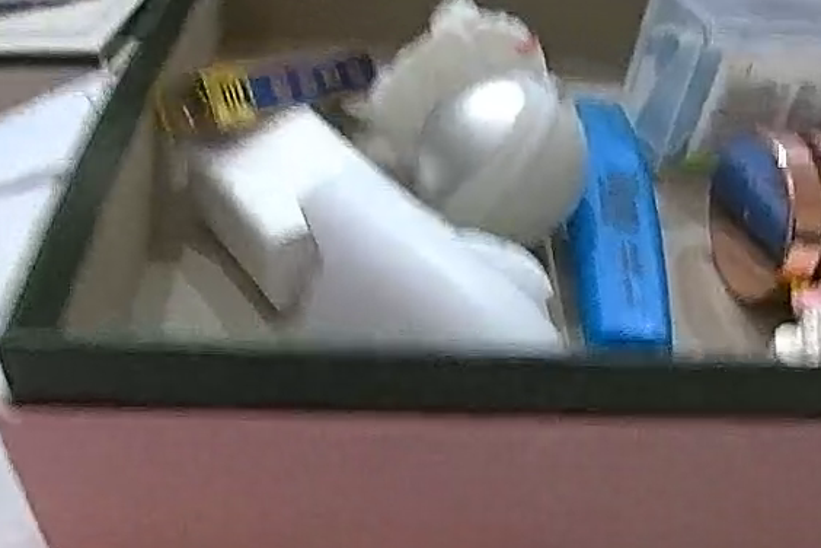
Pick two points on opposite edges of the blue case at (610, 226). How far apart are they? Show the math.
Actual size ≈ 2.6 cm
Endpoints: (564, 231), (660, 221)
Size in the image = √((660 - 564)² + (231 - 221)²) = 97 px
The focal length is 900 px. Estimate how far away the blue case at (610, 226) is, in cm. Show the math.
Depth = focal length × actual size / size in the image = 900 × 2.6 / 97 = 24.1 cm
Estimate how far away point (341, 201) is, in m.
0.154
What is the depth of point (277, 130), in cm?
22.7
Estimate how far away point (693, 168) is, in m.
0.275
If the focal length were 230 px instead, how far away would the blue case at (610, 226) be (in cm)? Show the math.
Depth = focal length × actual size / size in the image = 230 × 2.6 / 97 = 6.2 cm
